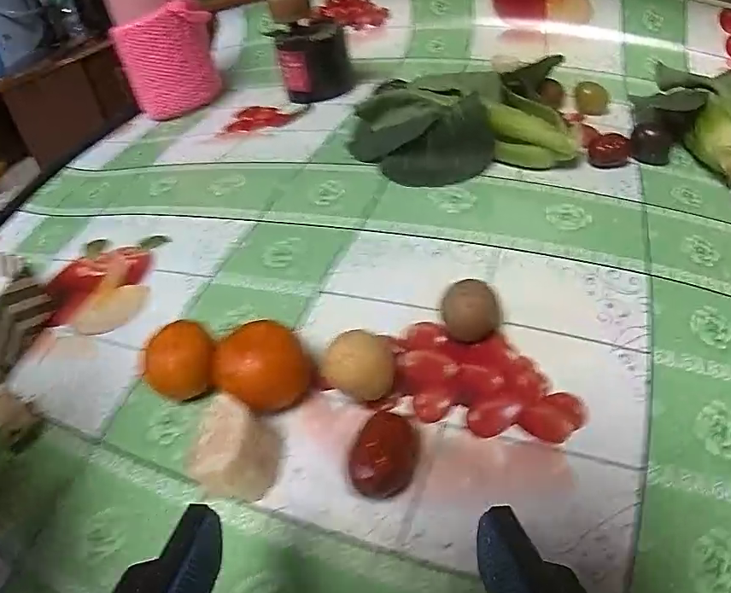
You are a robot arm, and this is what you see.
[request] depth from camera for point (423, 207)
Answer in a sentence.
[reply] The depth is 257 mm.
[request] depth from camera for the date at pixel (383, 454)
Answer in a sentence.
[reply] The depth is 145 mm.
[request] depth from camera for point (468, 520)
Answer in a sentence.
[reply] The depth is 140 mm.
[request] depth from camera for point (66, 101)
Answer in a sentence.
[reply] The depth is 1257 mm.
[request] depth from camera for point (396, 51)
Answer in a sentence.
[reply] The depth is 452 mm.
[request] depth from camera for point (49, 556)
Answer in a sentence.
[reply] The depth is 143 mm.
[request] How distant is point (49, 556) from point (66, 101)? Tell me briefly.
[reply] Just about 1492 mm.
